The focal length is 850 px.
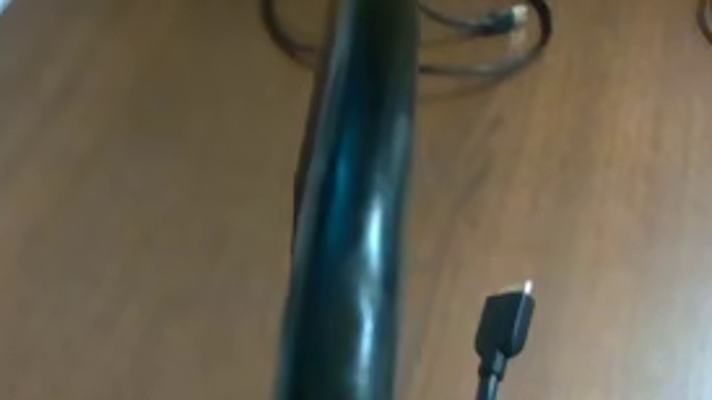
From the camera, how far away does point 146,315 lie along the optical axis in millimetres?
495

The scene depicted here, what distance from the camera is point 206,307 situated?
0.50m

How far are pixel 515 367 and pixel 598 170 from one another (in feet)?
0.52

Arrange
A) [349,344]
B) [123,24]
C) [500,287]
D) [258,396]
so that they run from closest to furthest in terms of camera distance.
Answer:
[349,344] → [258,396] → [500,287] → [123,24]

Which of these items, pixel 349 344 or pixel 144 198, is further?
pixel 144 198

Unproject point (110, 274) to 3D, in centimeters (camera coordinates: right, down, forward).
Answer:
(-15.1, 4.5, 51.5)

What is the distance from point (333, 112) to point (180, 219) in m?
0.49

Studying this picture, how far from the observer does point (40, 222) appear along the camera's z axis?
0.55m

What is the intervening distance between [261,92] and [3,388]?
0.27 metres

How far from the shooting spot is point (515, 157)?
56.1cm

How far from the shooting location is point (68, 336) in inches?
19.23

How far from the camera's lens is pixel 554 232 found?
520 mm

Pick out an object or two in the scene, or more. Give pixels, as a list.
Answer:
- held cable (487, 396)

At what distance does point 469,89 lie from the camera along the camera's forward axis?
60.7 cm

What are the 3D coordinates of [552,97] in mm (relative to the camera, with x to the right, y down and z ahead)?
(138, -73, 597)

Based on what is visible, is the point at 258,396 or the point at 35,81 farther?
the point at 35,81

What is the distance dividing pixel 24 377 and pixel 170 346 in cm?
8.3

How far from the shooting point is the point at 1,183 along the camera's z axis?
22.40 inches
